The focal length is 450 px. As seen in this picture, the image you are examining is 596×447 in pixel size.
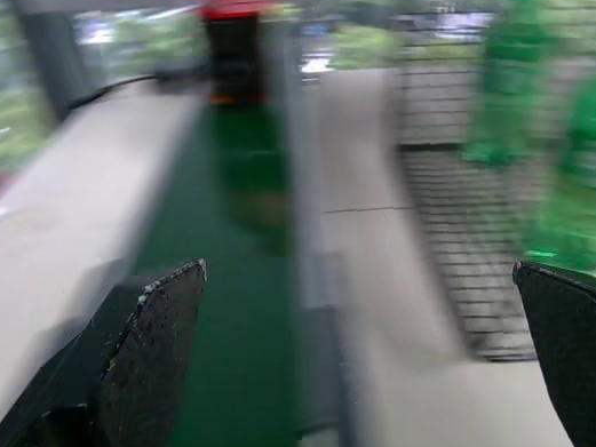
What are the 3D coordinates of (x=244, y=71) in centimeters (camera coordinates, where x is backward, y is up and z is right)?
(-42.2, 14.0, -4.9)

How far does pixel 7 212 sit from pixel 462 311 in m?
0.37

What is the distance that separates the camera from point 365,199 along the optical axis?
37.0cm

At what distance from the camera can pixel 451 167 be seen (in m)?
0.41

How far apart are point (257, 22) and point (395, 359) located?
322mm

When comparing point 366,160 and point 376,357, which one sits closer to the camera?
point 376,357

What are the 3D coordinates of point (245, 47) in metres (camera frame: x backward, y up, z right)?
(-0.417, 0.160, -0.047)

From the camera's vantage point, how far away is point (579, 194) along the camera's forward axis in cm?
25.5

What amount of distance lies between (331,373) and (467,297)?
15.4 centimetres

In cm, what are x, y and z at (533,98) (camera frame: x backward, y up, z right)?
(-36.5, 10.3, 19.4)

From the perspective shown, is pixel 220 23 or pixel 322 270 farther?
pixel 220 23

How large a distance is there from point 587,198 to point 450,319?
0.350ft

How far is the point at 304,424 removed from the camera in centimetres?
13.1

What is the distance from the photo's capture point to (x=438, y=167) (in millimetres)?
410

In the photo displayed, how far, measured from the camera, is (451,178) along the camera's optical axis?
39.2 cm

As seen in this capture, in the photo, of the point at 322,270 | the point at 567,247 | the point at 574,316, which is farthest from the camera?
the point at 567,247

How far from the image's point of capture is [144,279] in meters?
0.08

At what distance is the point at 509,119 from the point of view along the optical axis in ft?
1.22

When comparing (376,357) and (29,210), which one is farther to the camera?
(29,210)

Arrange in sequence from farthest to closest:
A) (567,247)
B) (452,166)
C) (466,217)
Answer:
(452,166) → (466,217) → (567,247)

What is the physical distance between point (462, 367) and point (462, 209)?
0.16 metres

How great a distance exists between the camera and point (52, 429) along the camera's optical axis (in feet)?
0.18

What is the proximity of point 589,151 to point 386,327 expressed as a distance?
0.15 metres
